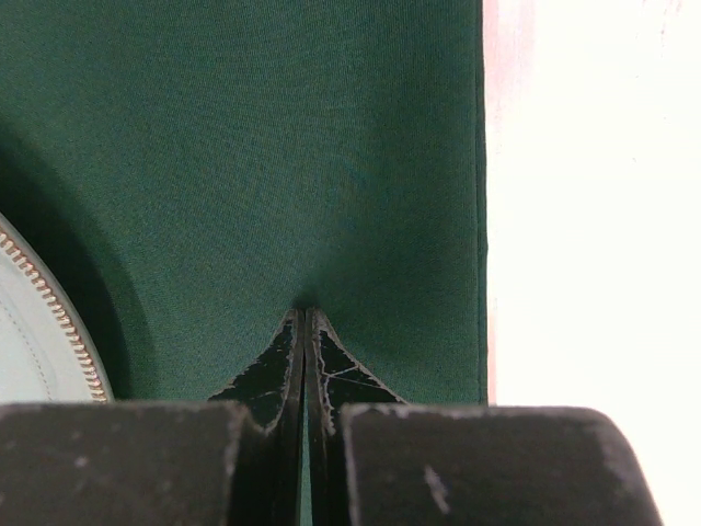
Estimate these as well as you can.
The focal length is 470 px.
In this picture, how far from the camera is the point at (604, 35)?
1. 8.4 cm
2. 11.8 cm
2

Give the depth of the point at (477, 501) relative to the camera.
1. 9.4 cm
2. 3.1 cm
3. 16.5 cm
4. 5.4 cm
2

Can you tell how far the point at (49, 27) is from the camera?
1. 11.6 cm
2. 24.7 cm
1

camera to the point at (655, 419) distance pls
1. 2.1 cm
2. 4.1 cm
3. 8.1 cm
4. 16.1 cm
4

Quick one: depth of the point at (145, 107)?
1. 12.4 cm
2. 5.9 cm
1

From this vantage point, how far off is the point at (492, 90)?
1. 12.3 cm
2. 6.9 cm
3. 3.9 cm
4. 22.0 cm
1

